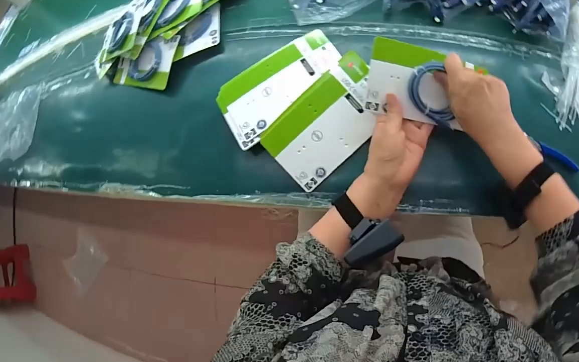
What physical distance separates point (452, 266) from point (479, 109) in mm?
278

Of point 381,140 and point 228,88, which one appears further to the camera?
point 228,88

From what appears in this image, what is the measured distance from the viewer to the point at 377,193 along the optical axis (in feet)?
1.191

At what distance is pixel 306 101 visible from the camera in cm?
41.4

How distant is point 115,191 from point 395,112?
497mm

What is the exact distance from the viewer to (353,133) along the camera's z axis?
1.358 ft

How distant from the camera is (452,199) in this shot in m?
0.380

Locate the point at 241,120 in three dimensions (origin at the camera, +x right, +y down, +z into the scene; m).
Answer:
(-0.072, -0.088, 0.444)

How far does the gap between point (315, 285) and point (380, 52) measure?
301 millimetres

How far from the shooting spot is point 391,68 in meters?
0.364

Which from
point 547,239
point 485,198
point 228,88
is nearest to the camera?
point 547,239

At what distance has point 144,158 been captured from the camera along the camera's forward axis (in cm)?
50.7

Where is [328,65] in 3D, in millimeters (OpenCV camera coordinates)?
(51, -165, 419)

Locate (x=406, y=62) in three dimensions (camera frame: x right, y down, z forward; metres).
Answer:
(0.142, -0.154, 0.352)

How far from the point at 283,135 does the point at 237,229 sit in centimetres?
82.9

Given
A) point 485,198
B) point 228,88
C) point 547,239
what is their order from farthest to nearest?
1. point 228,88
2. point 485,198
3. point 547,239

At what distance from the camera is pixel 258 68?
0.452m

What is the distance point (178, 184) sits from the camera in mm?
485

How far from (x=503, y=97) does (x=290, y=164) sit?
296 mm

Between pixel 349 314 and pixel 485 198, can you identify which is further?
pixel 485 198

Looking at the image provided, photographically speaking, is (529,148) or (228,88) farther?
(228,88)

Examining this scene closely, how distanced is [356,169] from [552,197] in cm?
26.1

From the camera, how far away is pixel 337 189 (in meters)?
0.425
